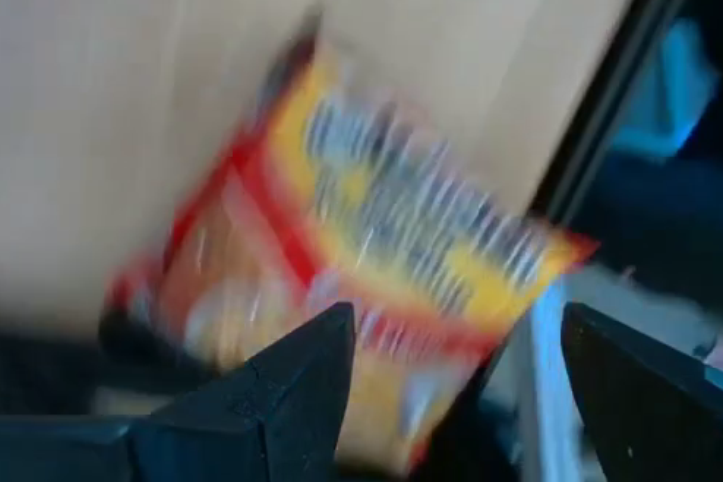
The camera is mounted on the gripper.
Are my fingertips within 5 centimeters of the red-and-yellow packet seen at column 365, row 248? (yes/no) no
